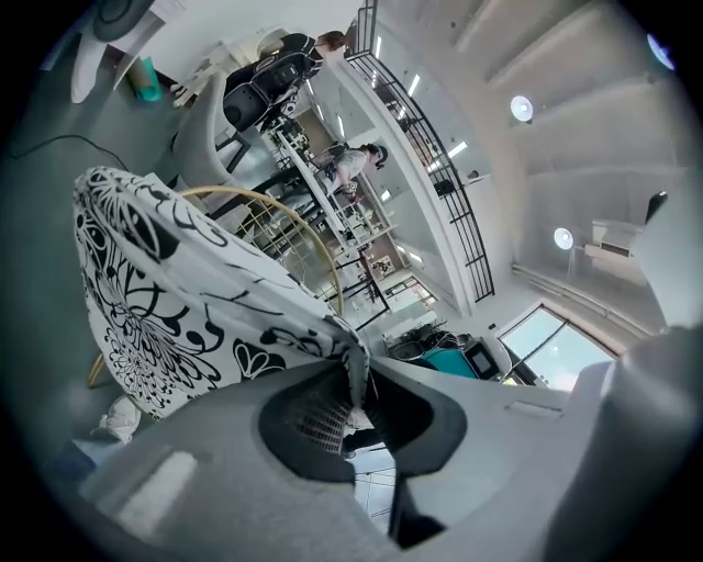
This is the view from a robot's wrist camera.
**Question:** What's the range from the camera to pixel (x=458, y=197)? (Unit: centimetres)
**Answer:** 345.3 cm.

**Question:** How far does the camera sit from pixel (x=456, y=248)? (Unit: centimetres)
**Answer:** 359.0 cm.

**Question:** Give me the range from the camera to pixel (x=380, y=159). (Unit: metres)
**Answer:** 1.585 m.

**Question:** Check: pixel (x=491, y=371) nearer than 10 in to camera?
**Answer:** No.

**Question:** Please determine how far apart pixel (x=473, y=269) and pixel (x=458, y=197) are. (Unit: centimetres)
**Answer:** 201.3 cm.

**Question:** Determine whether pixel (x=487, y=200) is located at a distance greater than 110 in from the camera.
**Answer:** Yes.

